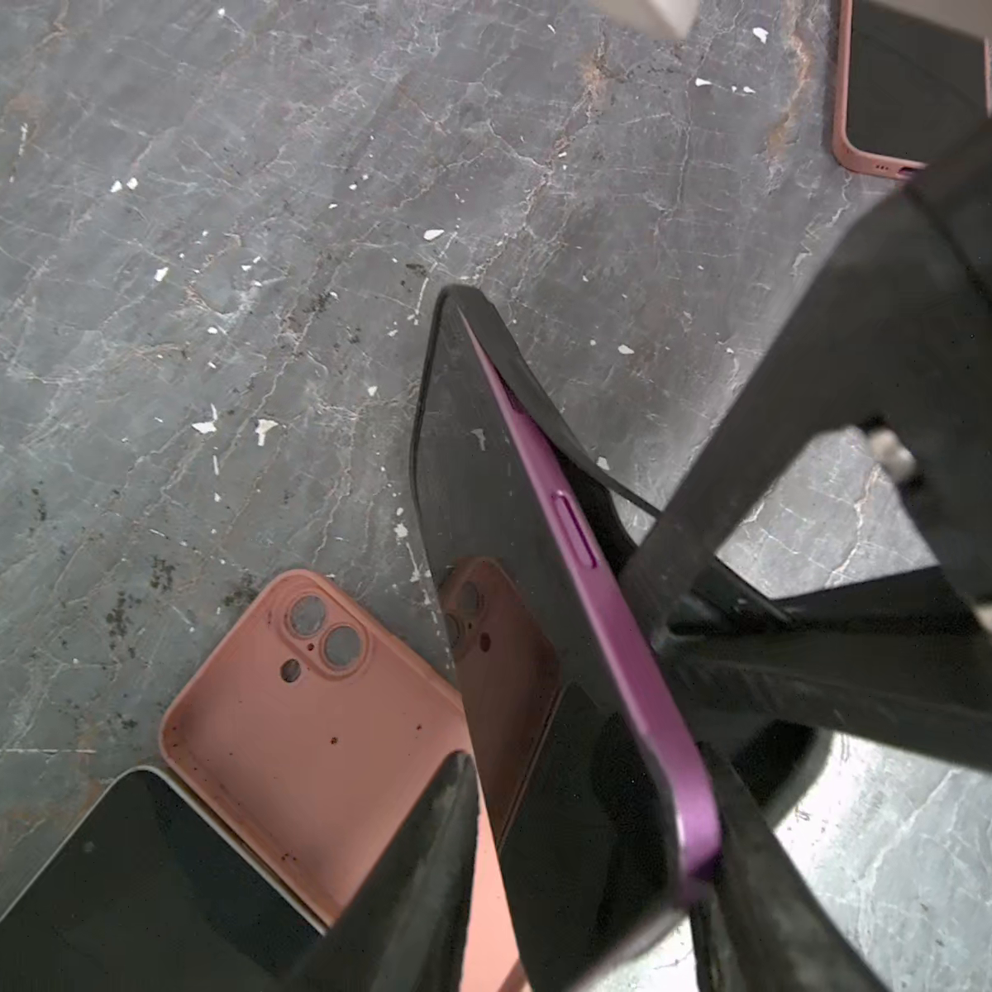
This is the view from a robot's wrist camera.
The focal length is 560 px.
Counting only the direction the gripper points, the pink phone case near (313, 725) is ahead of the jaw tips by 78 millimeters.
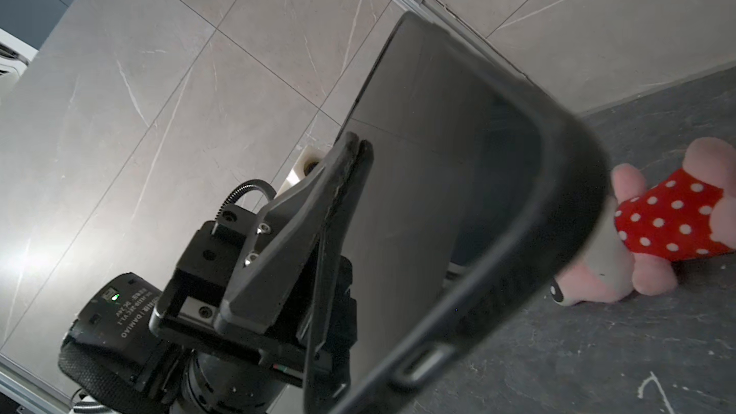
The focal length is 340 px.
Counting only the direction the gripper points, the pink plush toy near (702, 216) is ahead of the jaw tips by 205 millimeters.
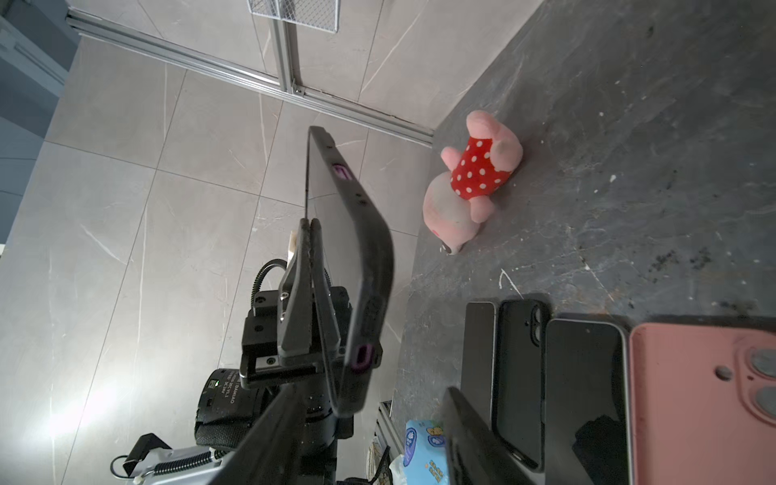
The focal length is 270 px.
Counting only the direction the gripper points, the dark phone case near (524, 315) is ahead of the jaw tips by 180 millimeters.
